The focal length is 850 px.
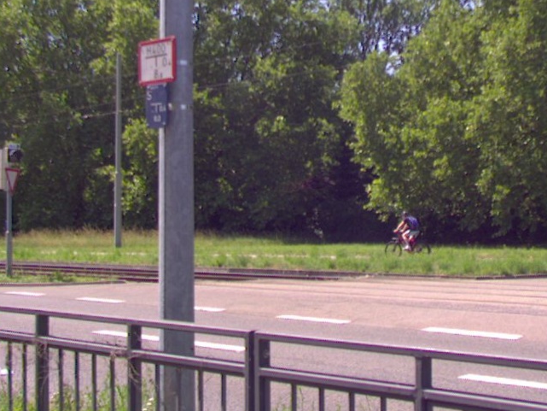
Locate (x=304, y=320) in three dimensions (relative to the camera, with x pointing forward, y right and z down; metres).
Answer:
(13.52, 0.51, 1.79)

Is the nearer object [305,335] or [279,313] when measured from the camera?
[305,335]

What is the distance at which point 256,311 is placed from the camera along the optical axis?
15.1m

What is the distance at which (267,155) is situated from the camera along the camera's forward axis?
57.5 meters

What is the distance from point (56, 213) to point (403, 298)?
57.3 meters

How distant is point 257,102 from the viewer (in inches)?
2276

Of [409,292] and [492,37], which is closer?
[409,292]

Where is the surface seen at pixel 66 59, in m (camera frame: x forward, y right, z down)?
(63.85, -15.21, -10.52)

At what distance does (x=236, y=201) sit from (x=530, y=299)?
42447 millimetres

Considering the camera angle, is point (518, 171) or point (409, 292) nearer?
point (409, 292)

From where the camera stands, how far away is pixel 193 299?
17.6 meters

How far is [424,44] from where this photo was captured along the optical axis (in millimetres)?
47209

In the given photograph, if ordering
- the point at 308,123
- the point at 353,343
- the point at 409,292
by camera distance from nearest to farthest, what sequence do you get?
the point at 353,343 → the point at 409,292 → the point at 308,123

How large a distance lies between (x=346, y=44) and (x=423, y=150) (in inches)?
1057

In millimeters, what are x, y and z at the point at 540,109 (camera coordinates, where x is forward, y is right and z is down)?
(39803, 12746, -4389)

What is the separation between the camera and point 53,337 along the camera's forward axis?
1191 centimetres

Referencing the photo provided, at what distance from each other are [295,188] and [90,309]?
168 feet

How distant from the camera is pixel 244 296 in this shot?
17.8 meters

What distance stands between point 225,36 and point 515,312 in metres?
48.6

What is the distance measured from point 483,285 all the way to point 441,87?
103 ft

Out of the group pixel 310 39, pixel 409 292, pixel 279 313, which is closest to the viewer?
pixel 279 313

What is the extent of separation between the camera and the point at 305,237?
6222 cm

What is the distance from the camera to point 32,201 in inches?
2358
